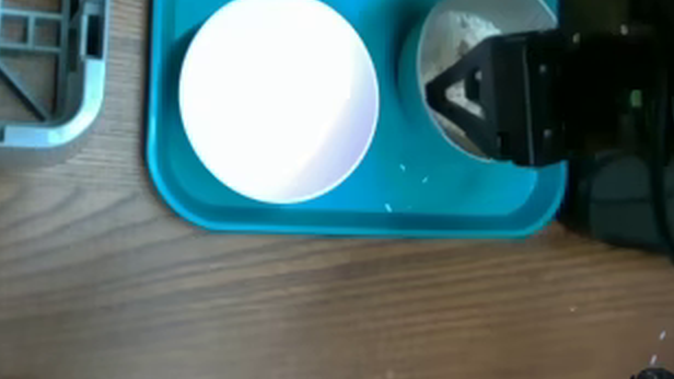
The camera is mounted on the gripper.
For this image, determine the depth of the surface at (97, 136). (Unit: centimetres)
approx. 40.6 centimetres
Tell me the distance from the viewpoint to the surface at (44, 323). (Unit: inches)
approx. 15.6 inches
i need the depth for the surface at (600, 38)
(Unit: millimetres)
approx. 350 millimetres
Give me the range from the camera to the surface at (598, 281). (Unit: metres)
approx. 0.561 metres
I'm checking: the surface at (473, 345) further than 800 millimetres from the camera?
no
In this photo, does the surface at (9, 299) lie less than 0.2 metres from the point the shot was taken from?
no
